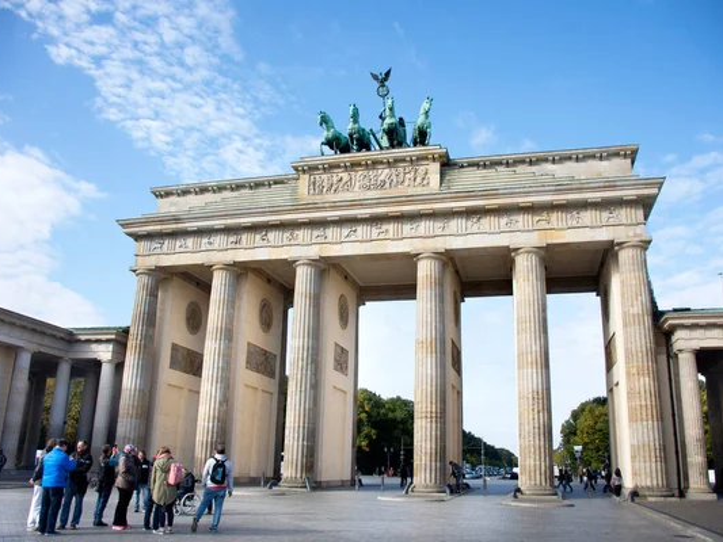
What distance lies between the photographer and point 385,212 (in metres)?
32.1

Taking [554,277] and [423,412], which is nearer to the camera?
[423,412]

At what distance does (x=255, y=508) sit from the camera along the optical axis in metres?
20.4

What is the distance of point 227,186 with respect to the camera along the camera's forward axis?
1446 inches

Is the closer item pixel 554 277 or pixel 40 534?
pixel 40 534

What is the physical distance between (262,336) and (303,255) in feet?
22.7

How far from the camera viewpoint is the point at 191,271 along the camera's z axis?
3677 cm

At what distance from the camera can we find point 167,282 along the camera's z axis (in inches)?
1433

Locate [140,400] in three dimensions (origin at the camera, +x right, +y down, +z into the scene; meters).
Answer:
(-11.19, 6.55, 33.56)

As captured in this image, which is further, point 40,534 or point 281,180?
point 281,180

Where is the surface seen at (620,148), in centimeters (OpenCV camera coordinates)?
(1231, -584, 3141)

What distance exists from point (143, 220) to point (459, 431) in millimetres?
20625

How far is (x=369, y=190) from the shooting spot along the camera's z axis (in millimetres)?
33623

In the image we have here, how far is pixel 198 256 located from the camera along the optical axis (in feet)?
115

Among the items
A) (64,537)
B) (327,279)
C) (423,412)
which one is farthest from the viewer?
(327,279)

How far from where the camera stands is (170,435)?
3546 centimetres

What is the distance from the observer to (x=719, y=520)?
1739 centimetres

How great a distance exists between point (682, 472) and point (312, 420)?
16.9m

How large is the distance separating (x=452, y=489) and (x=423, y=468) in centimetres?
295

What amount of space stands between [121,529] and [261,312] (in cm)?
2441

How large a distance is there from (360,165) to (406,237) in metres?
4.79

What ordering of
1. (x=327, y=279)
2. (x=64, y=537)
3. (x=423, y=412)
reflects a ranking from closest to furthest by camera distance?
1. (x=64, y=537)
2. (x=423, y=412)
3. (x=327, y=279)

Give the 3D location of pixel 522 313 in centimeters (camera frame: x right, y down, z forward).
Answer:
(721, 191, 2954)
